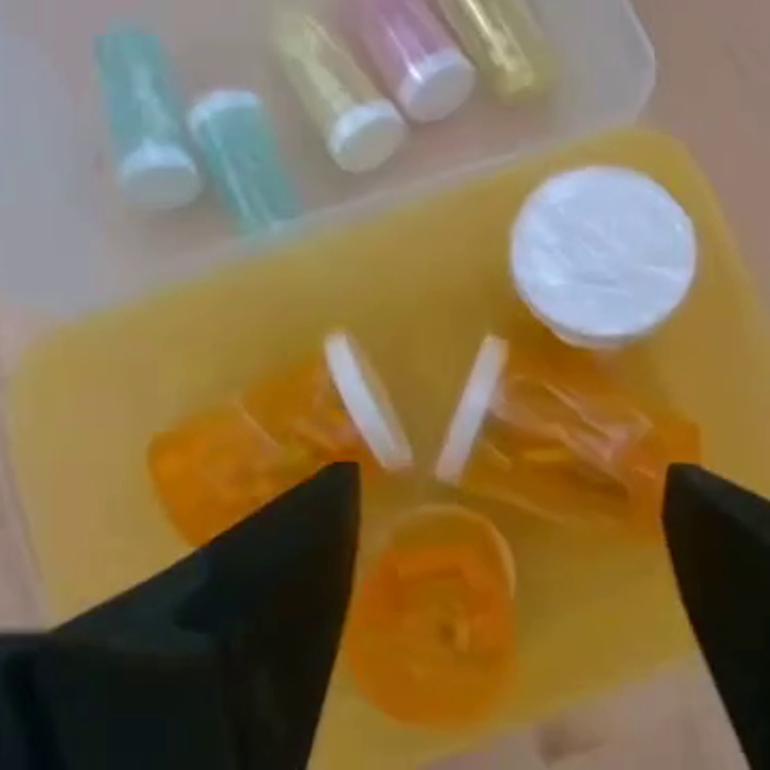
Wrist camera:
Relative to my gripper, is the white cap at <606, 253> on the left or the right?
[a] right
[b] left
[a] right
How far must I push the gripper forward so the fingertips line up with the white cap at <606, 253>?
[a] 15 centimeters
[b] 4 centimeters
[c] 30 centimeters
[d] 8 centimeters
[d] 8 centimeters
